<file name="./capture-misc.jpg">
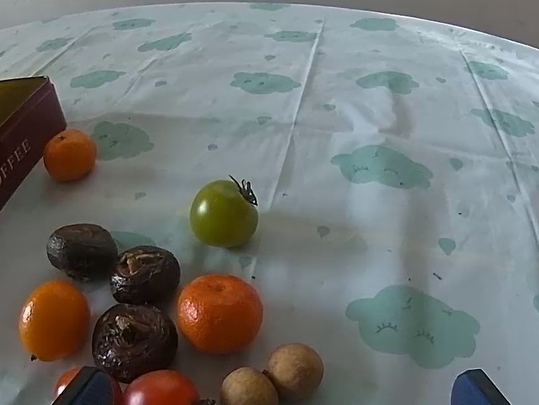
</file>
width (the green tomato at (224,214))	4 cm
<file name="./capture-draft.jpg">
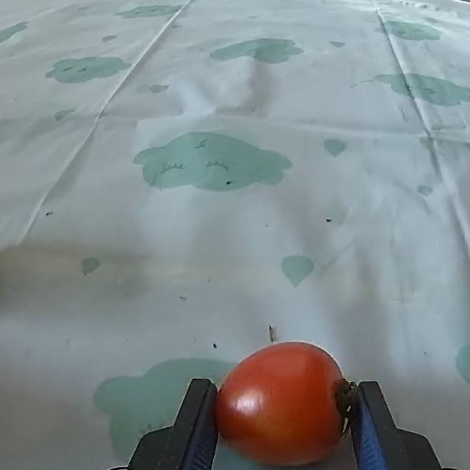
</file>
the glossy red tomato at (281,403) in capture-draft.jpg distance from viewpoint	10 cm
